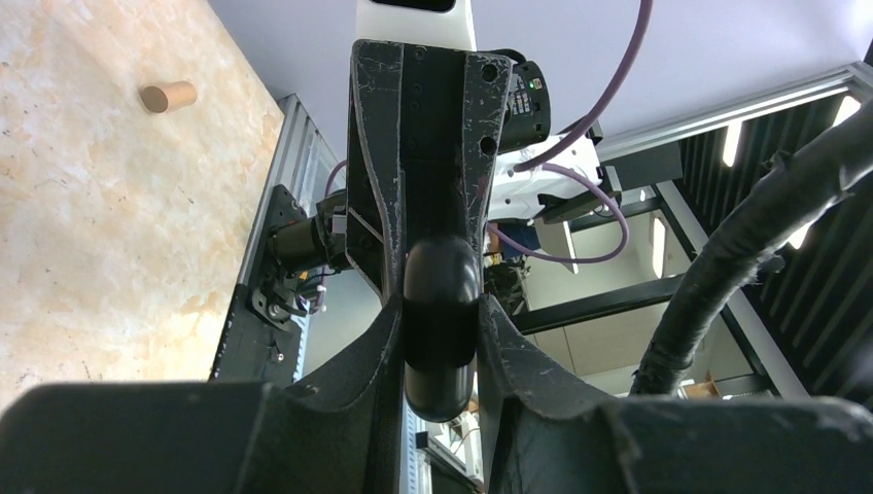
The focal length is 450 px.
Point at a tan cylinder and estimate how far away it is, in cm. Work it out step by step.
Location: (165, 97)
Endpoints: (142, 100), (196, 93)
Apparent size = sqrt((196 - 142)^2 + (100 - 93)^2) = 54 px
Actual size ≈ 5.0 cm
Depth = focal length * actual size / apparent size = 450 * 5.0 / 54 = 41.7 cm
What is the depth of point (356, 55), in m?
0.187
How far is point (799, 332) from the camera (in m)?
3.233
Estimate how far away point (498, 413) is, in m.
0.087
